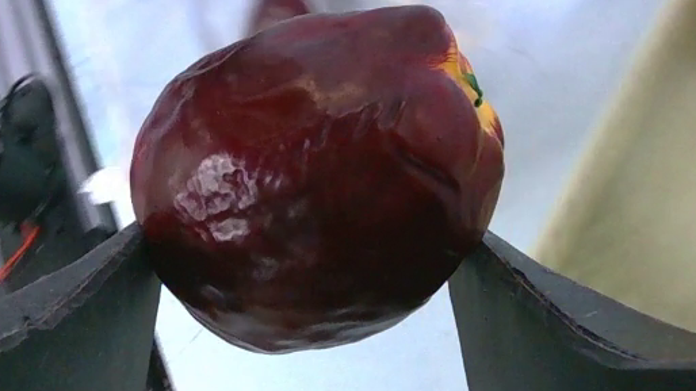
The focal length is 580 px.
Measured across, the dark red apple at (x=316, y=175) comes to 7.9 cm.
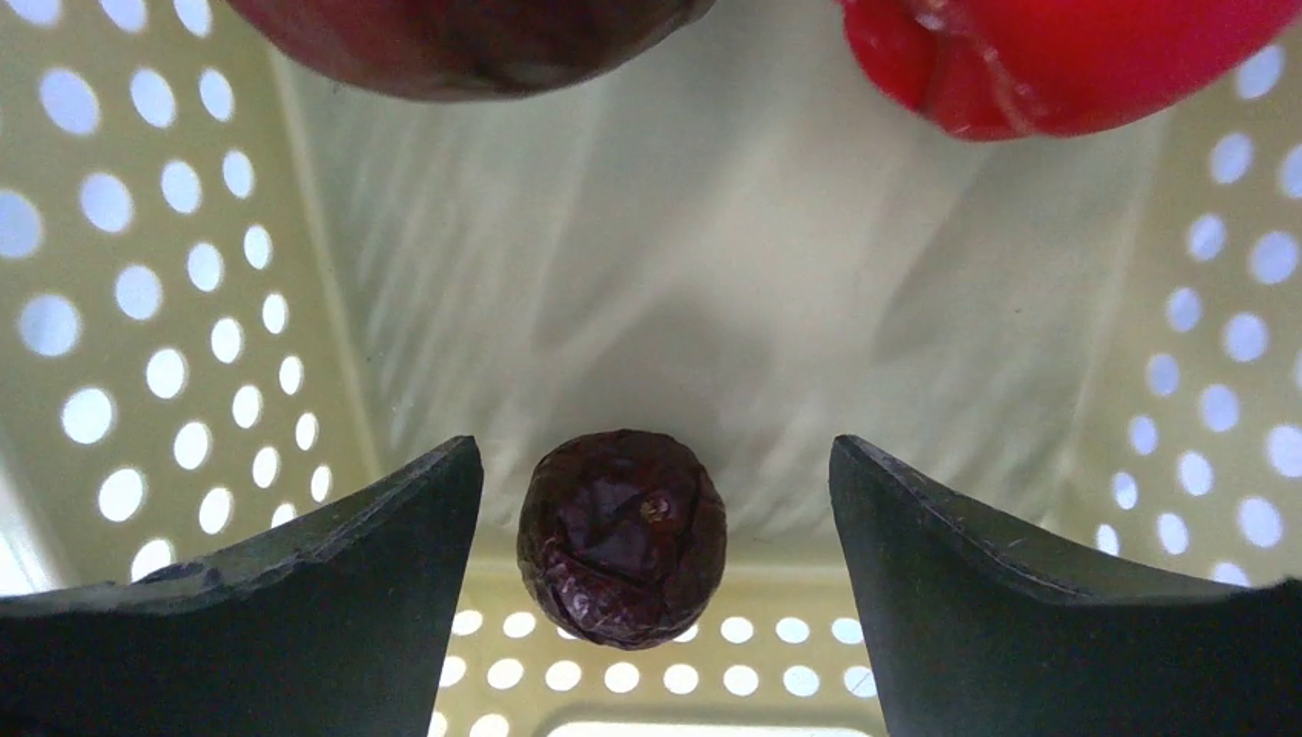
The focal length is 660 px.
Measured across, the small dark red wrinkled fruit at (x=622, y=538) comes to 4.8 cm.
